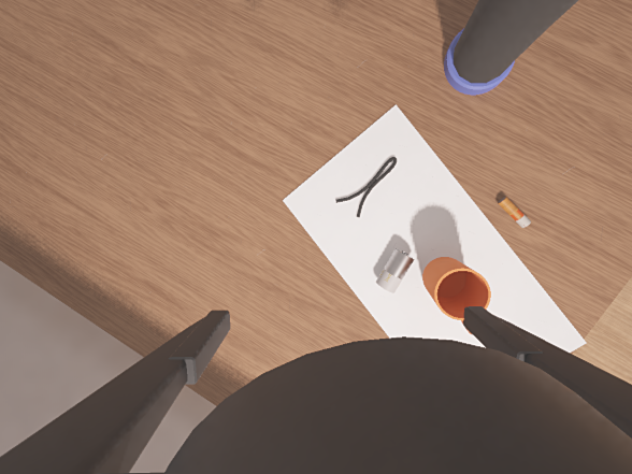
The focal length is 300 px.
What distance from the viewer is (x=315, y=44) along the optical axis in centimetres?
46.9

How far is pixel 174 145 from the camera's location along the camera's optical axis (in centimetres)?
52.9

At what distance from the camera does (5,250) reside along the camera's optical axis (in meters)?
0.62

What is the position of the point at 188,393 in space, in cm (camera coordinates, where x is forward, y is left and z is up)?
(70.3, 29.4, -36.3)

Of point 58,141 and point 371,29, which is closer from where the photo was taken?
point 371,29

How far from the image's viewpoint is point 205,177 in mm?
523

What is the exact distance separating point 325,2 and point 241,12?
0.447 ft

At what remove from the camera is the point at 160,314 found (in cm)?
56.3

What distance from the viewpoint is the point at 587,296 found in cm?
42.6

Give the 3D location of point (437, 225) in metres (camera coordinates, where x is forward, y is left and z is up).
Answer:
(0.456, -0.188, 0.018)

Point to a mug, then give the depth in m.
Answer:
[455, 287], 0.455 m

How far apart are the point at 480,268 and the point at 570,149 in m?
0.21

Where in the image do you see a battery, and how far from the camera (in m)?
(395, 270), 0.442 m

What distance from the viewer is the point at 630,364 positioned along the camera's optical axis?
124.1 cm

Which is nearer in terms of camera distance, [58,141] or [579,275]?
[579,275]

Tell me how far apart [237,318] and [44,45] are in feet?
1.98

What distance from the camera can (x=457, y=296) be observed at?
1.471ft

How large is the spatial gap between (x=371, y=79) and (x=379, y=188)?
0.549 ft

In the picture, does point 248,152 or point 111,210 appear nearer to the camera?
point 248,152
